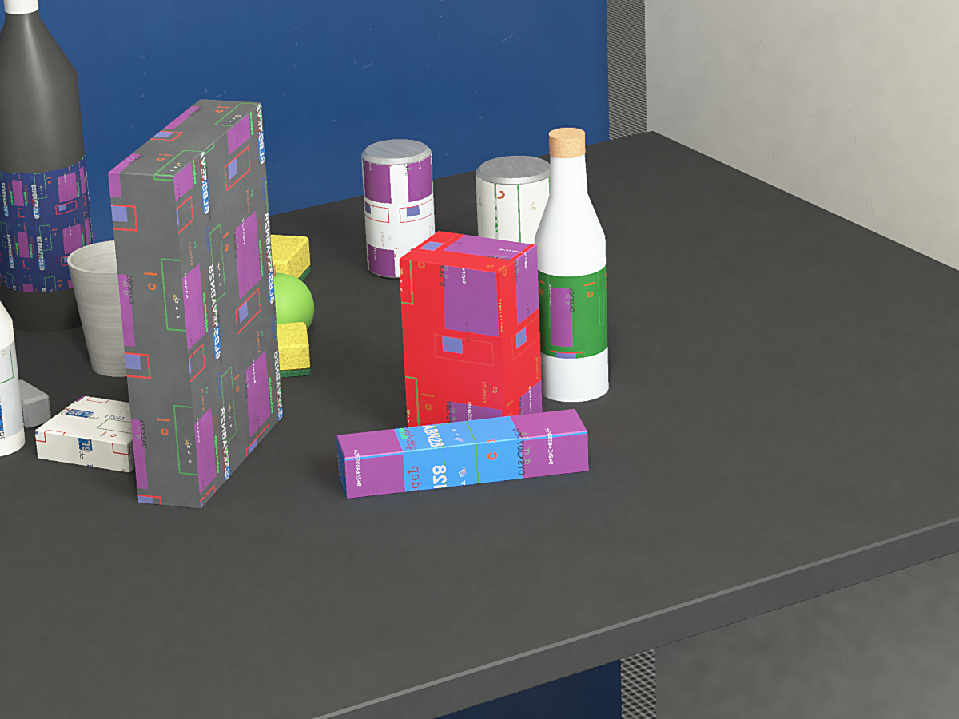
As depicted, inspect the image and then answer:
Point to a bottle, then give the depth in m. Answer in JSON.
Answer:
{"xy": [571, 279], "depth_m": 2.415}

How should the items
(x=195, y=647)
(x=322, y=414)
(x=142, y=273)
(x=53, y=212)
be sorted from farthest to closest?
(x=53, y=212) > (x=322, y=414) > (x=142, y=273) > (x=195, y=647)

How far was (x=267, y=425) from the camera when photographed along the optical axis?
241.7 centimetres

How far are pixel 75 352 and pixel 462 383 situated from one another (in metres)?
0.43

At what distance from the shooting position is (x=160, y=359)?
7.369ft

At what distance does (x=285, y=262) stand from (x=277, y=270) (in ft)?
0.04

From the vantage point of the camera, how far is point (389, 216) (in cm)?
271.5

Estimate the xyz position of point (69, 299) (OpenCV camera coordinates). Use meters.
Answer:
(-0.377, -0.056, 2.648)

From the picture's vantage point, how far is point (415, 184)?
2707 mm

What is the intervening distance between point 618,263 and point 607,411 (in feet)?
1.17

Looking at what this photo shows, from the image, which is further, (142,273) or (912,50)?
(912,50)

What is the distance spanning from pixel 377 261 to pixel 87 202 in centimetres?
28.5

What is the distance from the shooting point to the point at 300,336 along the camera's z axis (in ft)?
8.33

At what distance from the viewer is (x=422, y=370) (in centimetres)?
236.7

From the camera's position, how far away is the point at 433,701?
2.02 meters

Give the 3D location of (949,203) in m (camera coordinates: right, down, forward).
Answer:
(0.441, -0.147, 2.700)

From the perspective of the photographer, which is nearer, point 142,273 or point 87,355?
point 142,273

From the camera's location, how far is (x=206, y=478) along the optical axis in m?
2.29
